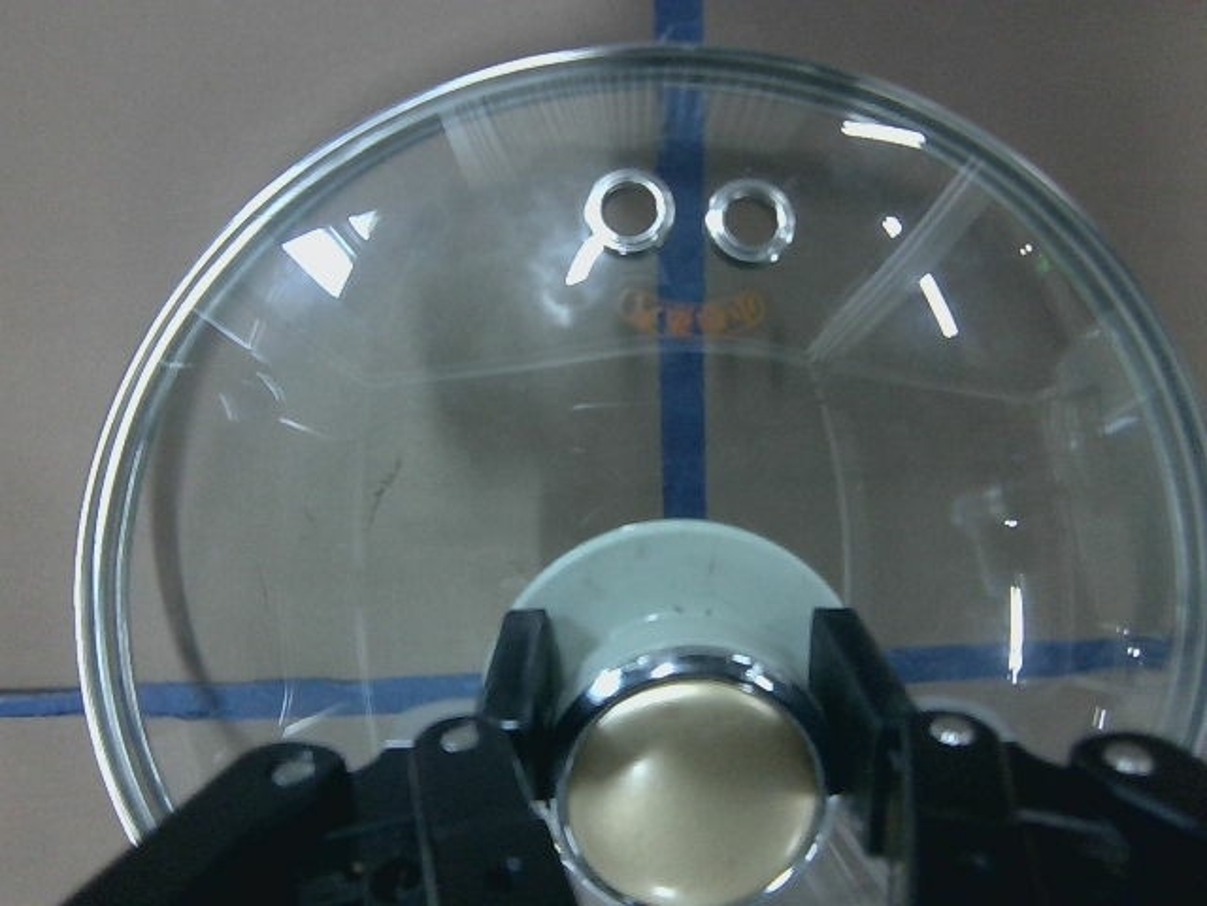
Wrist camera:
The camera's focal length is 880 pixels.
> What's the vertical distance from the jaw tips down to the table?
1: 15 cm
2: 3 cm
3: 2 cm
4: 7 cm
4
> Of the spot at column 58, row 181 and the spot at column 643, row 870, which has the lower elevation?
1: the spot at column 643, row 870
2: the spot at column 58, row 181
2
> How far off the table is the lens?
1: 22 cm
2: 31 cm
1
